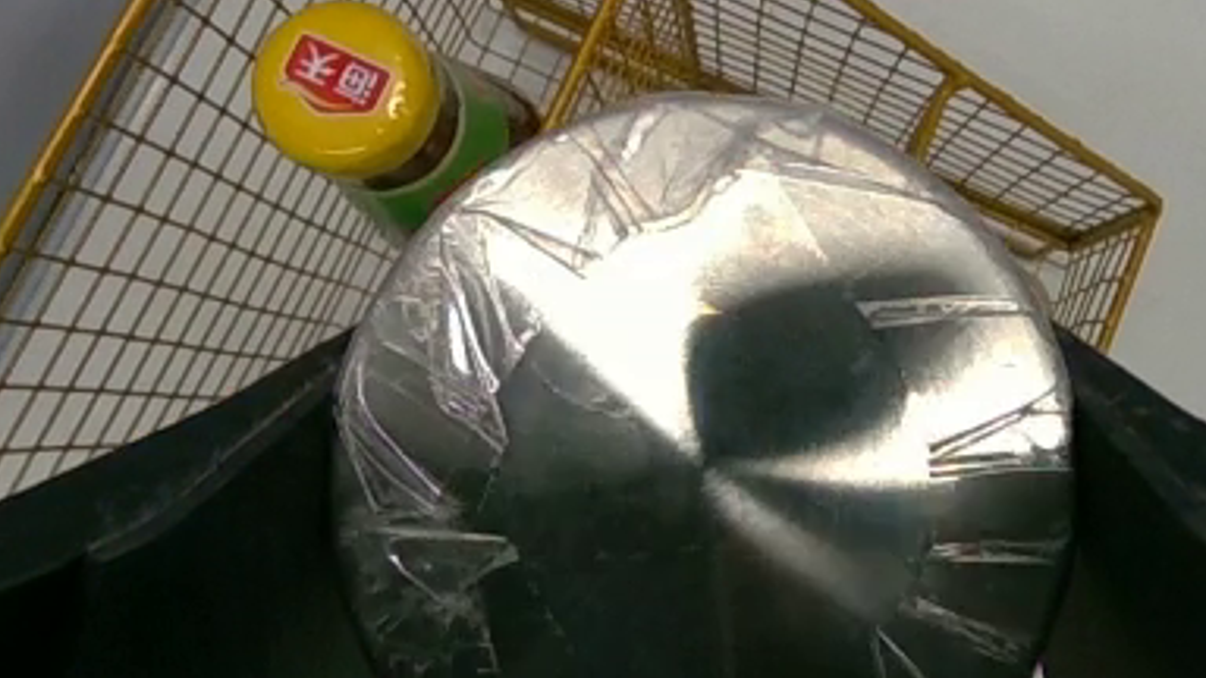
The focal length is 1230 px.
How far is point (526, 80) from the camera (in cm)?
45.8
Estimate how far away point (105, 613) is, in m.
0.08
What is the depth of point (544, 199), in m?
0.12
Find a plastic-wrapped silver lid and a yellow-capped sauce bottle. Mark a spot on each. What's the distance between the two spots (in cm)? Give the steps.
Plastic-wrapped silver lid: pixel (705, 506), depth ≈ 10.8 cm
Yellow-capped sauce bottle: pixel (356, 98), depth ≈ 22.6 cm
Difference in the image plane ≈ 8.4 cm
Depth difference = 22.6 - 10.8 = 11.8 cm
Total distance = √(difference in the image plane² + depth difference²) = √(8.4² + 11.8²) = 14.5 cm
